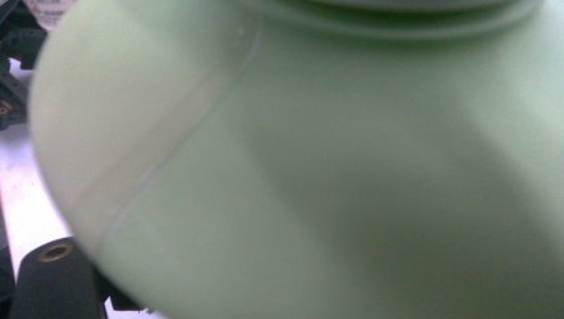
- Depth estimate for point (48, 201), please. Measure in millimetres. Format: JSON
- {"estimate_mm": 237}
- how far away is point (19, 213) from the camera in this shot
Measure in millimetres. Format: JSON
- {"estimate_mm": 231}
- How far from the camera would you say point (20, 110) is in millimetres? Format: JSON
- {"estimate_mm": 240}
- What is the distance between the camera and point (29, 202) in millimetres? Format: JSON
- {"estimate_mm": 237}
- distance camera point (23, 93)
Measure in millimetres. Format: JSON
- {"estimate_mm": 243}
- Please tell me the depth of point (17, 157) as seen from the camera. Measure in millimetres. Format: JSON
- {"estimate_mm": 261}
